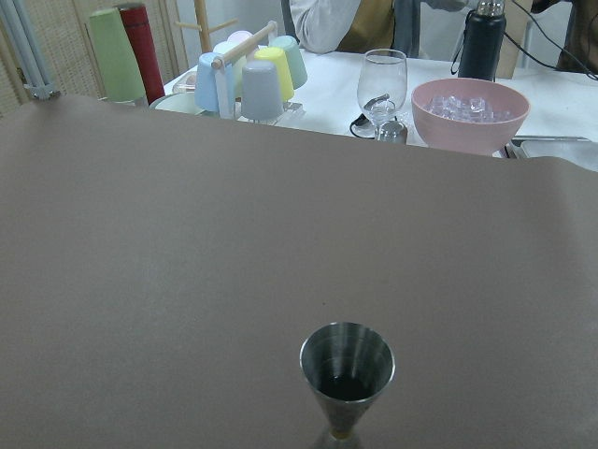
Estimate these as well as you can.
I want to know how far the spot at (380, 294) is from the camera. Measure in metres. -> 0.40 m
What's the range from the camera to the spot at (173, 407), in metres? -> 0.32 m
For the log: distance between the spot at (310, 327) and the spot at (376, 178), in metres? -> 0.25 m
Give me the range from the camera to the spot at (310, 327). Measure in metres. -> 0.37 m
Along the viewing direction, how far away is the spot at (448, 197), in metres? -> 0.52 m
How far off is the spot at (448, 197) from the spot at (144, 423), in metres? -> 0.40 m
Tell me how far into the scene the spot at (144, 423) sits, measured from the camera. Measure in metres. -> 0.31 m
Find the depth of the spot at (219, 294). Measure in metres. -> 0.41 m
